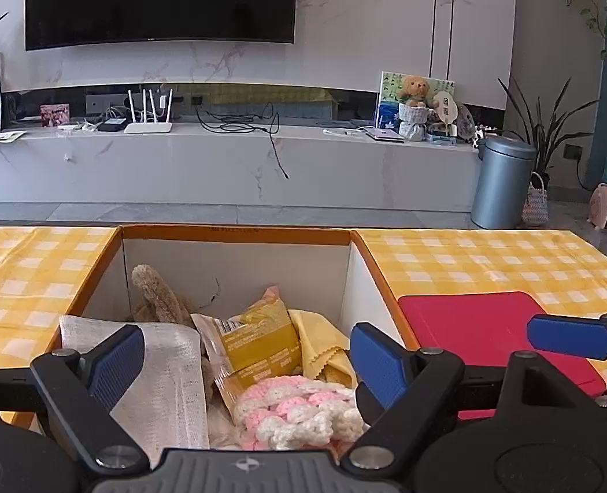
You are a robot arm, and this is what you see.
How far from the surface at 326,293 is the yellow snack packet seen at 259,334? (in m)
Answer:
Roughly 0.109 metres.
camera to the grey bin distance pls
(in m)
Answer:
Roughly 1.643 metres.
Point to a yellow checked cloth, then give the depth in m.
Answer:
493,265, 0.575 metres
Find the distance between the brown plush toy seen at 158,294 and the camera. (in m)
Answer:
0.273 metres or so.
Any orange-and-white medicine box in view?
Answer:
no
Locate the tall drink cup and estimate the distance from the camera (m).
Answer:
I can't see the tall drink cup here.
